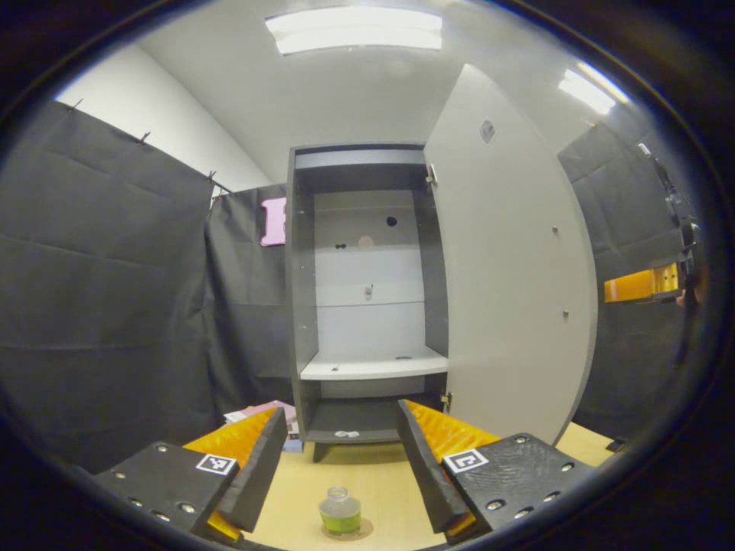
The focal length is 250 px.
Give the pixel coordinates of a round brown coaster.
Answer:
[366, 529]

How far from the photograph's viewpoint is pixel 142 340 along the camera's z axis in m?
0.596

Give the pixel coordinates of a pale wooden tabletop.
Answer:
[381, 478]

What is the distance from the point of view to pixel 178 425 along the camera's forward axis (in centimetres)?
59.0

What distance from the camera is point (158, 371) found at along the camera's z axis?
0.617 metres

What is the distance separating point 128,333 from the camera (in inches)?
21.14

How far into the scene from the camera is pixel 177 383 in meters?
0.685
